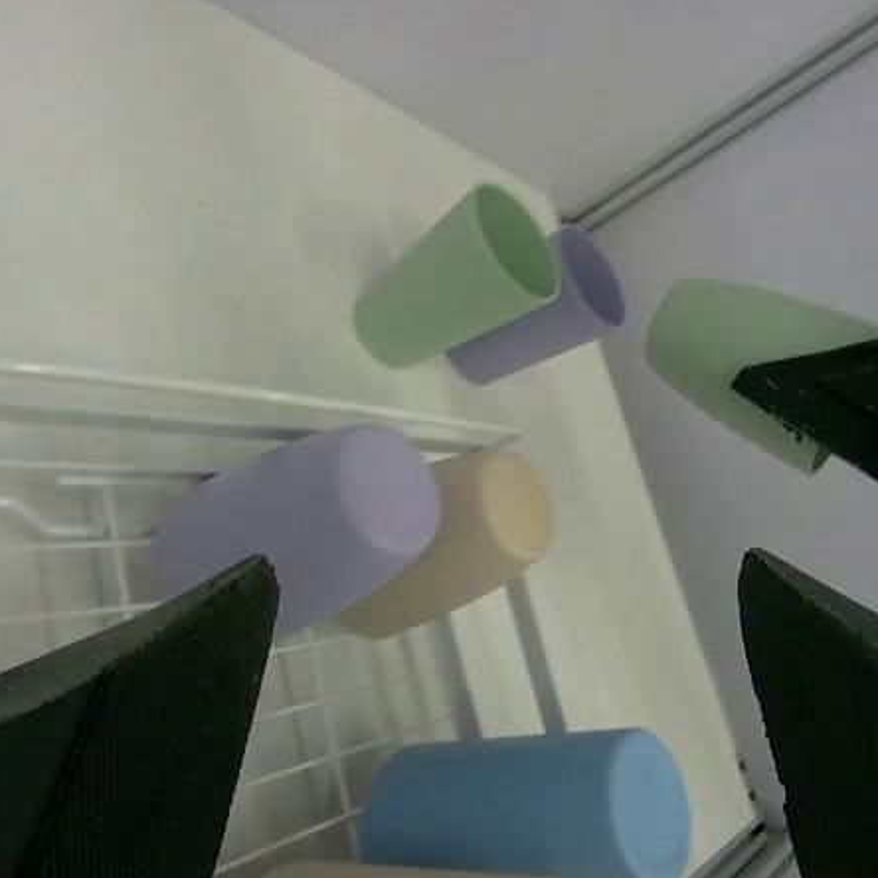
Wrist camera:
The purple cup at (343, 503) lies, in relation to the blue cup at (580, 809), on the left side of it in the image.
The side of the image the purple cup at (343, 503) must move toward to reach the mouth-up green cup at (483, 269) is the right.
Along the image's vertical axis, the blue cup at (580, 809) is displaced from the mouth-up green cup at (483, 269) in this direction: down.
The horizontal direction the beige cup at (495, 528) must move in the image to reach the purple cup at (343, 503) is left.
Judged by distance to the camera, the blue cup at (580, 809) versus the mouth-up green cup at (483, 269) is closer.
